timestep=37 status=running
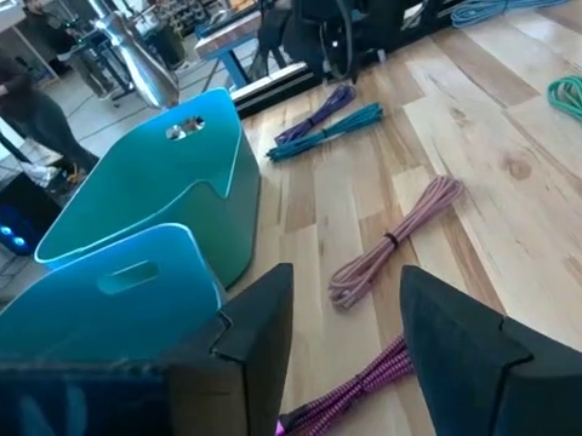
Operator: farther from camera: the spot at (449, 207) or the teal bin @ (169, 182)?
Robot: teal bin @ (169, 182)
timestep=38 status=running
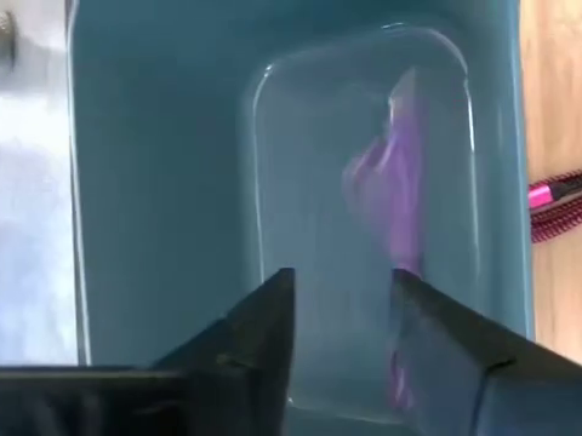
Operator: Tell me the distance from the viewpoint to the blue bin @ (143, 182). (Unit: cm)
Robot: 22.5
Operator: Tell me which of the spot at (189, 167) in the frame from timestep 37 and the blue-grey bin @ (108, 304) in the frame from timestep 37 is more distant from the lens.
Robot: spot at (189, 167) in the frame from timestep 37
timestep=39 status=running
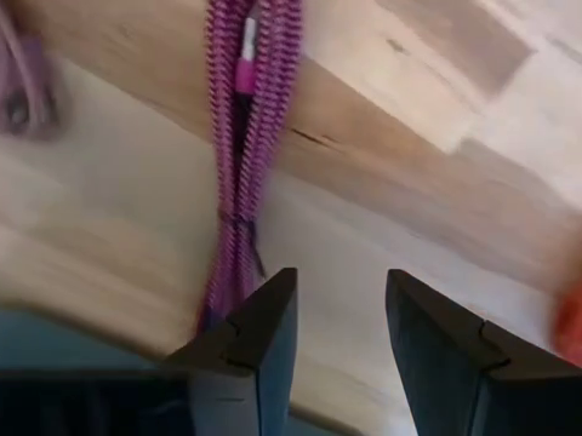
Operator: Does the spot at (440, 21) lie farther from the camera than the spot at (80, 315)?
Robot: No.
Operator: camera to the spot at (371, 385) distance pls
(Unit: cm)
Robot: 20.7
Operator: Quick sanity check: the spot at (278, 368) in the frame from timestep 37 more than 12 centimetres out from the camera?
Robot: No.
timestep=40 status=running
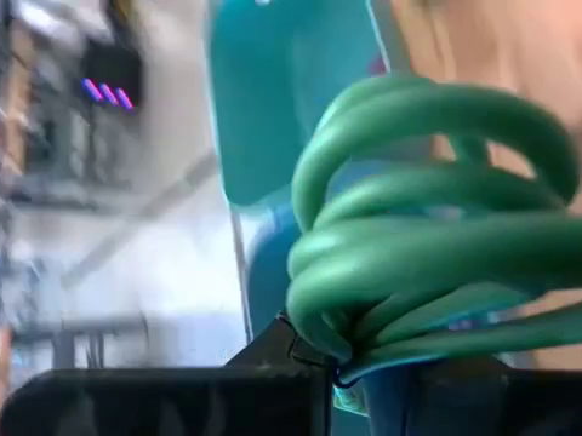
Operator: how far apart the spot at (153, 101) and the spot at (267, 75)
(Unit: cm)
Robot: 311.6
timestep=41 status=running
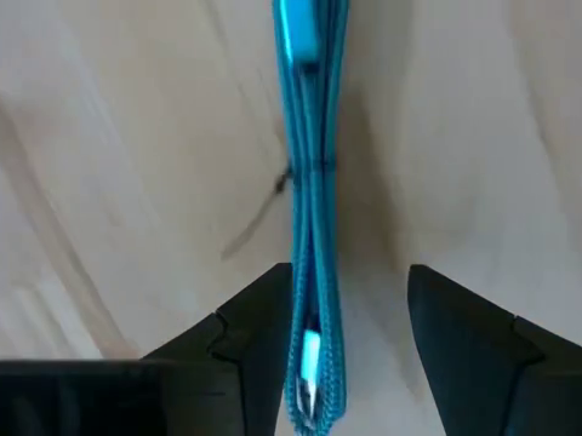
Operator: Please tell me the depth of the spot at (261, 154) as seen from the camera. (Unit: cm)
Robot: 14.7
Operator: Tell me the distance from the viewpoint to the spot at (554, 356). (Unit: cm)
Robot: 5.8
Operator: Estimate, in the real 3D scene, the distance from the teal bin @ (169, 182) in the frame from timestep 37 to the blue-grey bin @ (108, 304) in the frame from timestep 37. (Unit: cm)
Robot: 28.2
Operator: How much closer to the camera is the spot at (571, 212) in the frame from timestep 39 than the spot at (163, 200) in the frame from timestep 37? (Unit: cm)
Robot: 43.7
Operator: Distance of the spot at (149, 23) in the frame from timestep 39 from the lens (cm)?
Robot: 14.0
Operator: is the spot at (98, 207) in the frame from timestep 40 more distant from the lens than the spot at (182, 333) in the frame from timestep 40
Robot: Yes.
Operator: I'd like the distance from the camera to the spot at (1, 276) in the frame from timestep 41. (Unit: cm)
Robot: 16.1
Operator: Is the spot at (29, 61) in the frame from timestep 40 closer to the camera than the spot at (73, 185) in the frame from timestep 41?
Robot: No.
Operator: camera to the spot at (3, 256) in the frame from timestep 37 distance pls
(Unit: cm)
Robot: 349.6
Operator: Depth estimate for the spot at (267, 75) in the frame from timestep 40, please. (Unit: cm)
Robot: 48.9
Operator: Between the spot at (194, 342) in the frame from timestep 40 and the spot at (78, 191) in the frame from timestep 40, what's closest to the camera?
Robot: spot at (194, 342) in the frame from timestep 40
